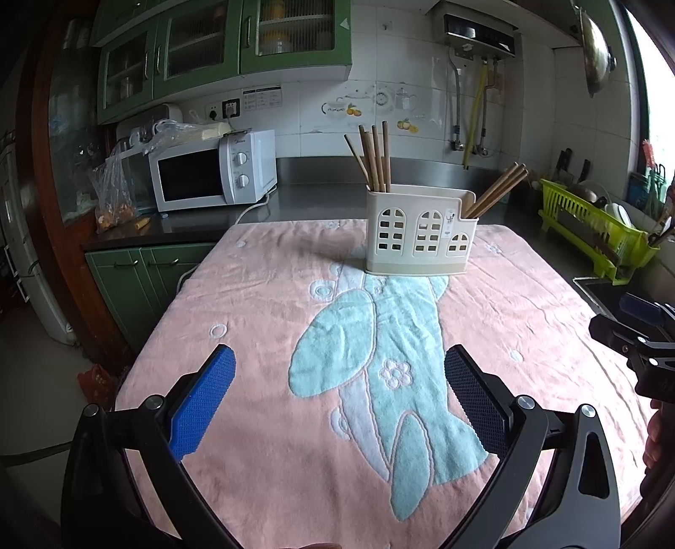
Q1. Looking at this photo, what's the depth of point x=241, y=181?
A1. Around 77.1cm

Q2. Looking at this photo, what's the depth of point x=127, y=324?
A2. Around 88.8cm

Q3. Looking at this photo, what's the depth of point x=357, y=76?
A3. Around 88.5cm

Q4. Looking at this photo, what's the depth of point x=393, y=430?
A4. Around 21.7cm

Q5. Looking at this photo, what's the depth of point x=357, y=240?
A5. Around 56.4cm

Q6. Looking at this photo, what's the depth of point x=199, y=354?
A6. Around 28.6cm

